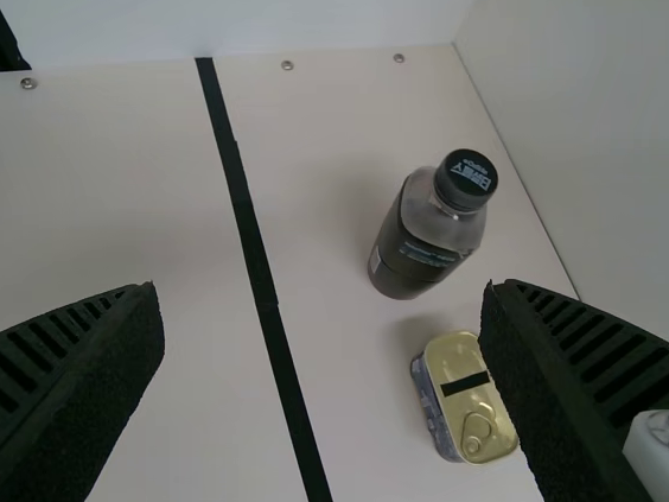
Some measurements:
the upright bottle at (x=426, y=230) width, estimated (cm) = 7
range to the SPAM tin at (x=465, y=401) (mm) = 365
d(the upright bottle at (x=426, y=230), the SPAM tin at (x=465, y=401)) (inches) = 6
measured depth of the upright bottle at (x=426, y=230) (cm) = 33
